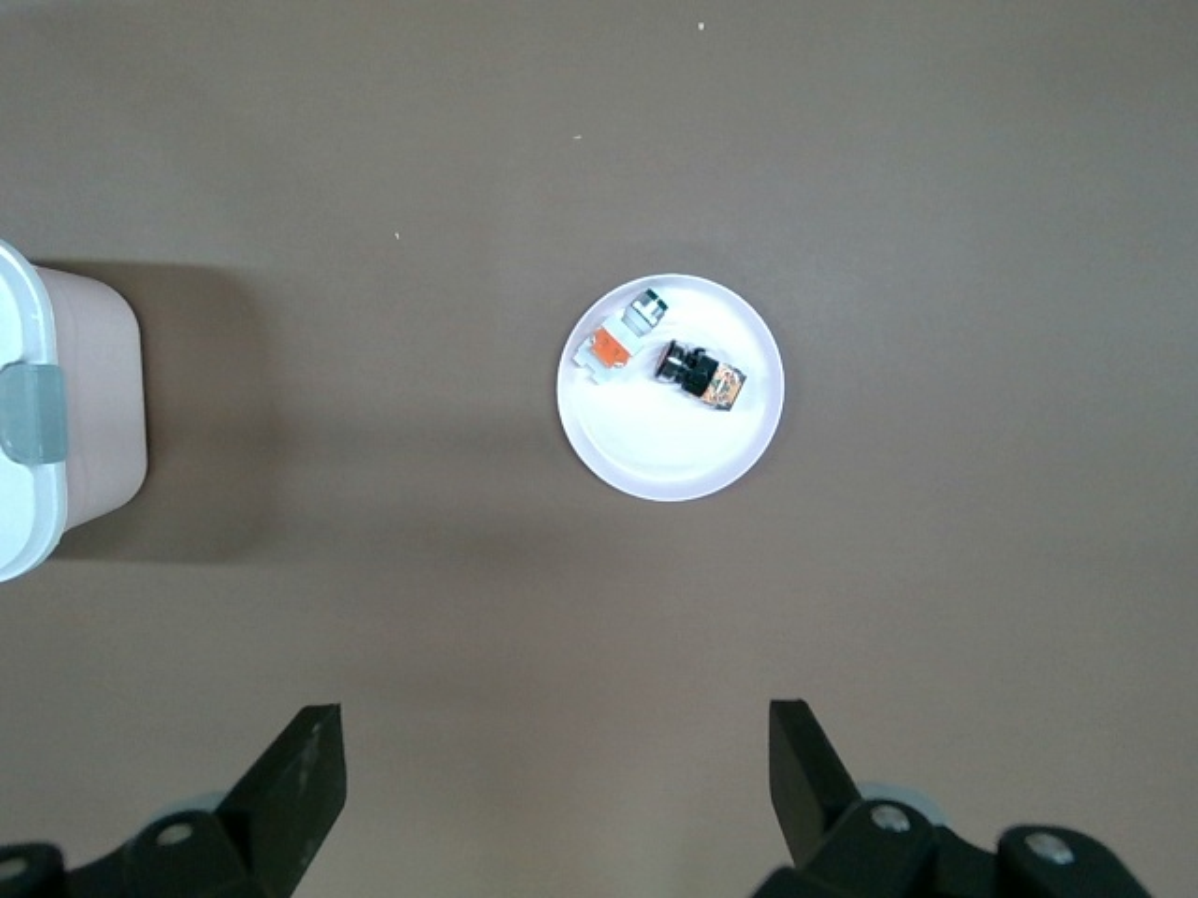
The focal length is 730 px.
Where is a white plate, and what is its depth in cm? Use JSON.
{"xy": [650, 440], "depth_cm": 61.1}
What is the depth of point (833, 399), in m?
0.60
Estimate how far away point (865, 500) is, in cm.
61.5
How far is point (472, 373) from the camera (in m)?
0.61
